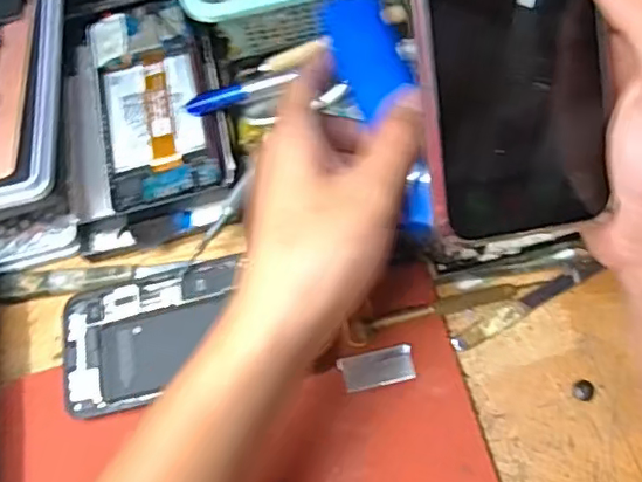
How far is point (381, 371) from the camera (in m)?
0.368
